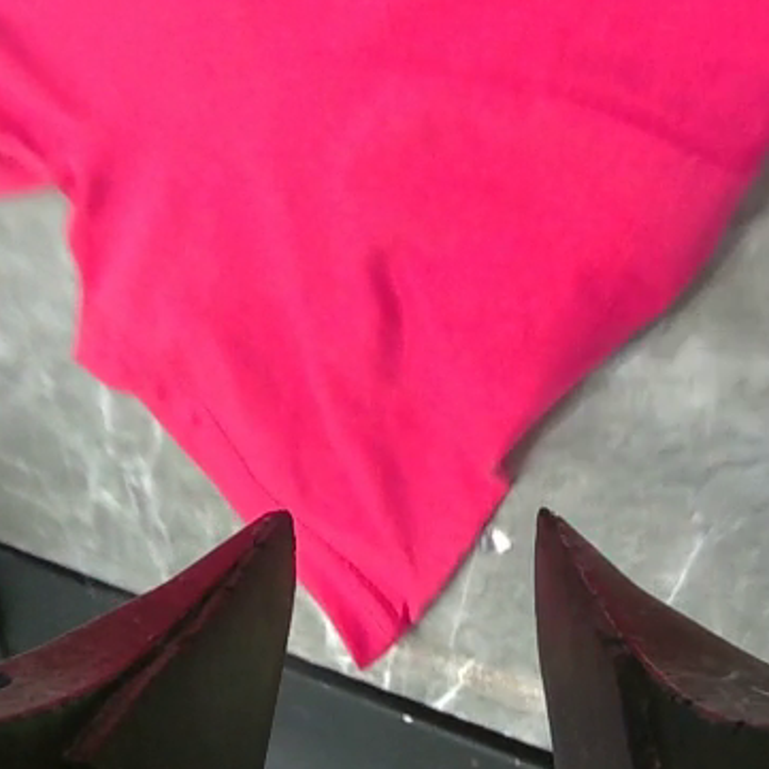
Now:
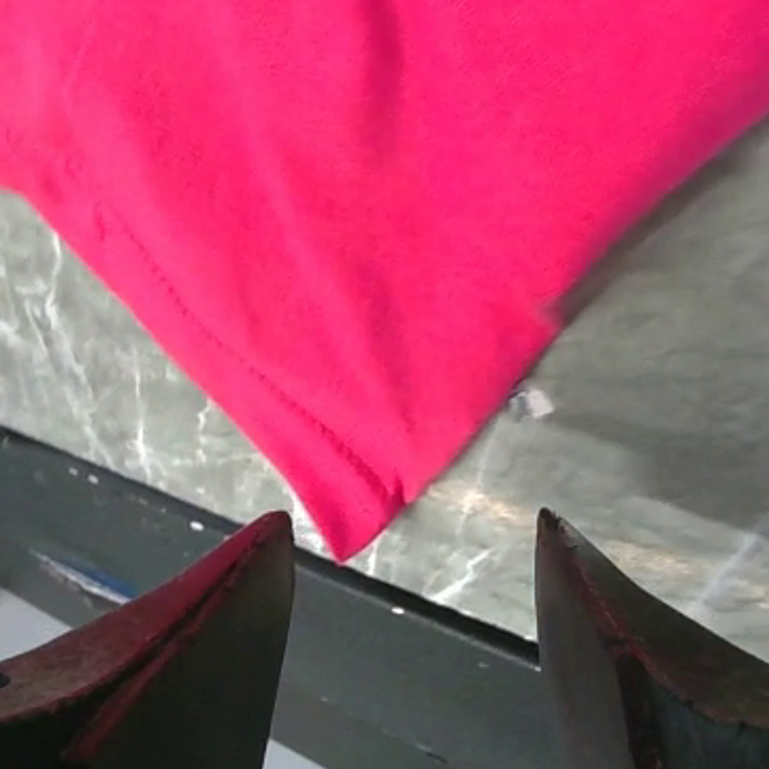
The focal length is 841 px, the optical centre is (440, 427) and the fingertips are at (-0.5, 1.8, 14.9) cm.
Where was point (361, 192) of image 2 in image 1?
[376, 399]
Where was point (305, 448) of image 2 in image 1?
[336, 581]
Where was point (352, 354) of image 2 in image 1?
[369, 506]
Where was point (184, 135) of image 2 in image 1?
[262, 361]
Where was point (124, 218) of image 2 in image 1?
[214, 413]
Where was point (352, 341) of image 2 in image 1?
[369, 497]
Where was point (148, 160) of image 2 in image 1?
[237, 376]
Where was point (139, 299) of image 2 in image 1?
[218, 470]
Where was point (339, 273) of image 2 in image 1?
[361, 450]
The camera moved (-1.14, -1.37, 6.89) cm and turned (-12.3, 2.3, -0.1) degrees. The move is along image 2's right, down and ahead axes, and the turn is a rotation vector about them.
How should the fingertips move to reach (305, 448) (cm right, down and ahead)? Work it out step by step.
Same point in image 1: (336, 581)
Lens distortion: small
Without the rotation = (336, 581) rotated by (12.3, -2.3, 0.1) degrees = (303, 399)
Shift in y = 399 - 448 = -49 px
Pixels from centre = 399 - 427 = -28 px
Depth = (focal length × move down - pixels from centre × move ahead) / shift = (841 × (-1.37) - (-28) × 6.89) / (-49) = (-1152.17 - (-192.92)) / (-49) = -959.25 / (-49) = 19.6 cm
Right of the camera = (x - centre x) × depth / focal length = (305 - 440) × 19.6 / 841 = -3.1 cm
Down from the camera = (y - centre y) × depth / focal length = (448 - 427) × 19.6 / 841 = 0.5 cm
From the fingertips = (right, down, depth) - fingertips = (-3.1, 0.5, 19.6) - (-0.5, 1.8, 14.9) = (-2.6, -1.3, 4.7) cm
Between the fingers? no
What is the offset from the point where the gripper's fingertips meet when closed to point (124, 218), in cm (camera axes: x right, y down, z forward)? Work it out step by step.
Same point in image 1: (214, 413)
Lens distortion: small
Without the rotation = (214, 413) rotated by (12.3, -2.3, 0.1) degrees = (171, 227)
Shift in x = 171 - 124 = 47 px
Pixels from centre = 171 - 440 = -269 px
Depth = (focal length × move right - pixels from centre × move ahead) / shift = (841 × (-1.14) - (-269) × 6.89) / 47 = (-958.74 - (-1853.41)) / 47 = 894.67 / 47 = 19.0 cm
Right of the camera = (x - centre x) × depth / focal length = (124 - 440) × 19.0 / 841 = -7.1 cm
Down from the camera = (y - centre y) × depth / focal length = (218 - 427) × 19.0 / 841 = -4.7 cm
From the fingertips = (right, down, depth) - fingertips = (-7.1, -4.7, 19.0) - (-0.5, 1.8, 14.9) = (-6.6, -6.5, 4.1) cm
Between the fingers? no
